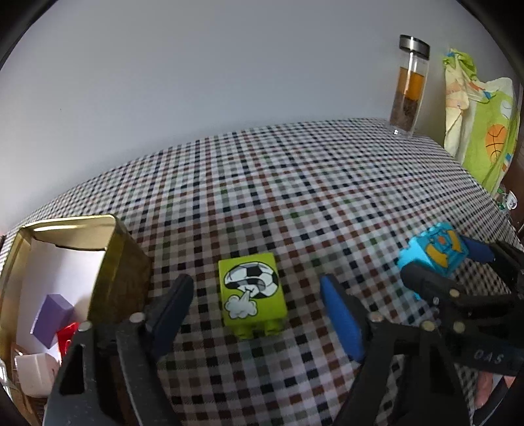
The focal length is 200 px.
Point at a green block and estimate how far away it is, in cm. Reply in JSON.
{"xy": [252, 293], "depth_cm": 9.4}
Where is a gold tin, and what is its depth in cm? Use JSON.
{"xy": [115, 256], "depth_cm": 9.4}
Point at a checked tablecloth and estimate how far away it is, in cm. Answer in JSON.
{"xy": [295, 183], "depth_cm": 19.4}
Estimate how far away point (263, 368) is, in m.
0.09
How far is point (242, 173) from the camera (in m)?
0.21
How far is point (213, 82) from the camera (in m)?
0.22
